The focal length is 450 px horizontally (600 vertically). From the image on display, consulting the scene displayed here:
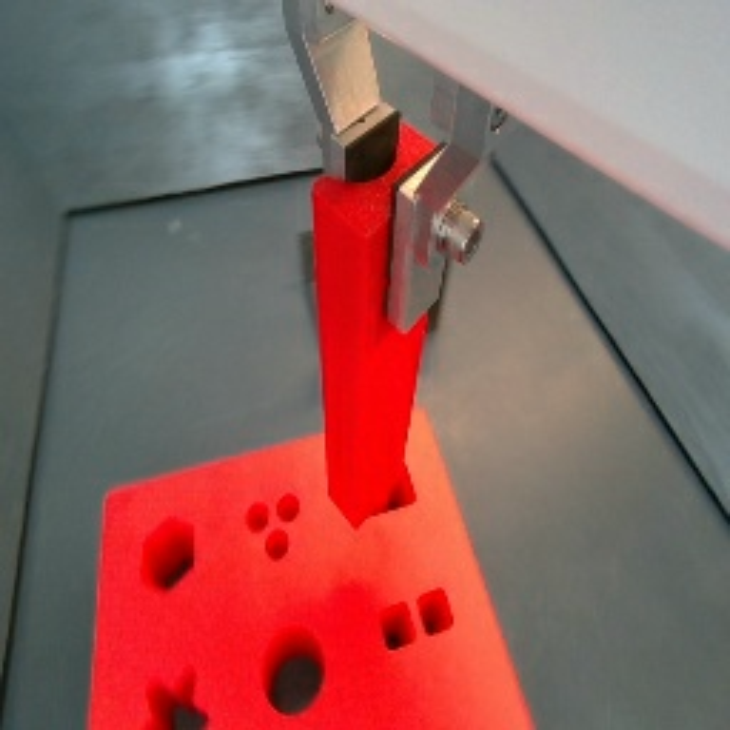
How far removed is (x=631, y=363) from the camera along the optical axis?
0.437 m

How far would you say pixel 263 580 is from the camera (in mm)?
272

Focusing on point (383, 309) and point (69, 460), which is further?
point (69, 460)

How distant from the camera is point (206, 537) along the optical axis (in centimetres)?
28.4

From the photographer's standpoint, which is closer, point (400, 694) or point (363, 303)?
point (363, 303)

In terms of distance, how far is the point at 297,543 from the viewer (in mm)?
285

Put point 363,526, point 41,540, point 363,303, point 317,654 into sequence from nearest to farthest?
point 363,303 → point 317,654 → point 363,526 → point 41,540

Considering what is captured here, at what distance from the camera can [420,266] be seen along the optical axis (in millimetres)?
123

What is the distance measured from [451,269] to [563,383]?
15.0 cm

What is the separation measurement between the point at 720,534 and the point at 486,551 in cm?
19.5

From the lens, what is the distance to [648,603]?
0.328m

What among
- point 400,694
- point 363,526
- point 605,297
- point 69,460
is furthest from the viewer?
point 605,297

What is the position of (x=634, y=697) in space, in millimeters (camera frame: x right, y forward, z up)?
(187, 297, -166)

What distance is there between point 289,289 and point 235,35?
0.248 metres

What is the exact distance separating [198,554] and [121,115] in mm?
420

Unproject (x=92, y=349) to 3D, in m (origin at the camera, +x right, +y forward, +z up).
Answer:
(-0.248, 0.417, 0.013)

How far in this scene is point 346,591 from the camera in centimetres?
27.1

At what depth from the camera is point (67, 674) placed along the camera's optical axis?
28.5 centimetres

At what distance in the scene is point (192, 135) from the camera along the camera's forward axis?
53.5 cm

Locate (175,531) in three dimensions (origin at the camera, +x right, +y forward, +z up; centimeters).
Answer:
(-12.0, 29.4, -8.1)

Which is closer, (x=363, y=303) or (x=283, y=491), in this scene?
(x=363, y=303)

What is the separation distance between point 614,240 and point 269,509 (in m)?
0.412

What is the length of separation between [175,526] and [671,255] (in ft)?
1.549
